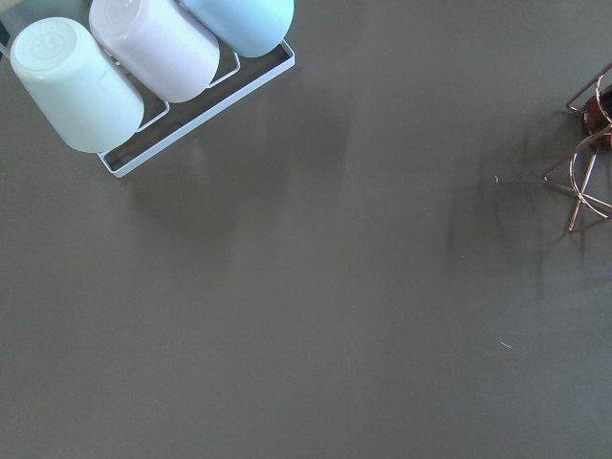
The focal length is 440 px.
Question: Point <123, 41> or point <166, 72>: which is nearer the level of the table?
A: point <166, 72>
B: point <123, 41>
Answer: A: point <166, 72>

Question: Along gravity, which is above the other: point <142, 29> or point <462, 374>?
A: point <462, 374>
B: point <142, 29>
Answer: B: point <142, 29>

